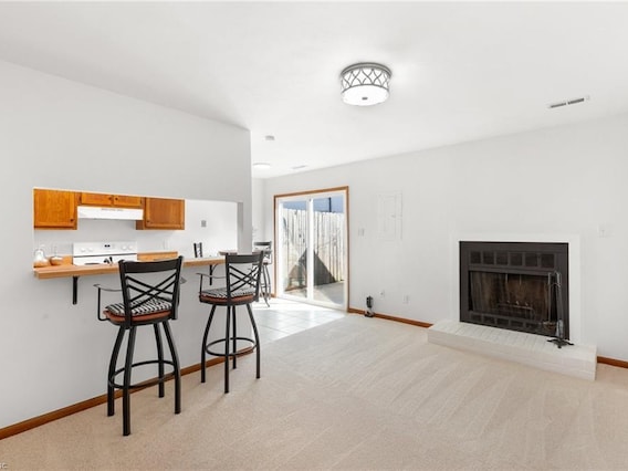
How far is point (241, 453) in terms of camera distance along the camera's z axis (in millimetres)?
2031

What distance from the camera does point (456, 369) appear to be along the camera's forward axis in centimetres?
320

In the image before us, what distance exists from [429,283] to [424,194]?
4.06 feet

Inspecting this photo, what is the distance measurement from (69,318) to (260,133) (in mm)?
2509

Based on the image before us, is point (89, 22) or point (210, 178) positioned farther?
point (210, 178)

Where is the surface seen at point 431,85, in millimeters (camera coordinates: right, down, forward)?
(918, -1162, 2581)

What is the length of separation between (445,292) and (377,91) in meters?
3.03

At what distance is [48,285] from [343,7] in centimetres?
268

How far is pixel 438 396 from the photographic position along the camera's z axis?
2693 mm

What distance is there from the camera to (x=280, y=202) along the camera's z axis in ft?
22.1

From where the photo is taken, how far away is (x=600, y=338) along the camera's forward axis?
3312 mm

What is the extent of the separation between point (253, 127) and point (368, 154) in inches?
74.6

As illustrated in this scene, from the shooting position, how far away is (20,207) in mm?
2368

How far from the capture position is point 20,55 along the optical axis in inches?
87.5

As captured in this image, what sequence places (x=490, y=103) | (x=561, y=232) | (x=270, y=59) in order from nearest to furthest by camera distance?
(x=270, y=59), (x=490, y=103), (x=561, y=232)

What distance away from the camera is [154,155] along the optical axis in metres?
3.02

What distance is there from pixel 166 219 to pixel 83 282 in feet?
9.61

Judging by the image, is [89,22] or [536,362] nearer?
[89,22]

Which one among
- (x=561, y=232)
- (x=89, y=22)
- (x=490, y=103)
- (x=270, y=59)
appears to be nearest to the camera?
(x=89, y=22)

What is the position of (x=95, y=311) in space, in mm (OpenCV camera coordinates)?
(-1711, 595, 2690)

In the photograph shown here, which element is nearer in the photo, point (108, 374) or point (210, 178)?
point (108, 374)

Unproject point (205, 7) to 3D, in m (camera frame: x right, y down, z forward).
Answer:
(-0.54, -1.14, 1.69)

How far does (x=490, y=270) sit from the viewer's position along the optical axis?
4046 mm
